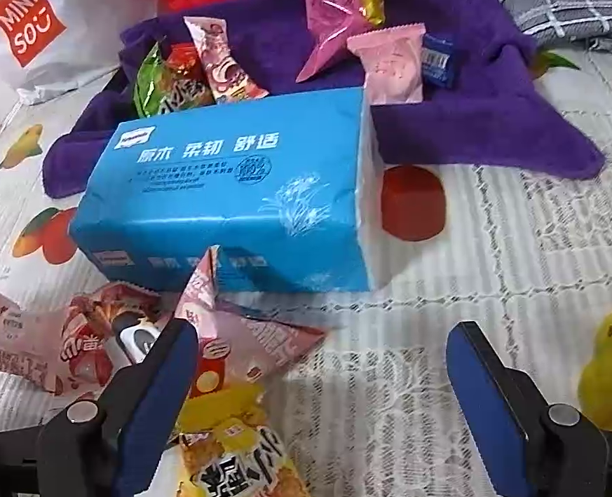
the spot at 162,116 range from camera:
0.235 metres
nearer item, the spot at 71,489 vs the spot at 409,284:
the spot at 71,489
camera-to-spot at 531,309 distance:
0.179 metres
farther one between the spot at 384,438 and the spot at 561,444:
the spot at 384,438
depth to the spot at 505,488:
0.069 metres
Euclidean the spot at 409,284–the spot at 162,116:
0.167 metres
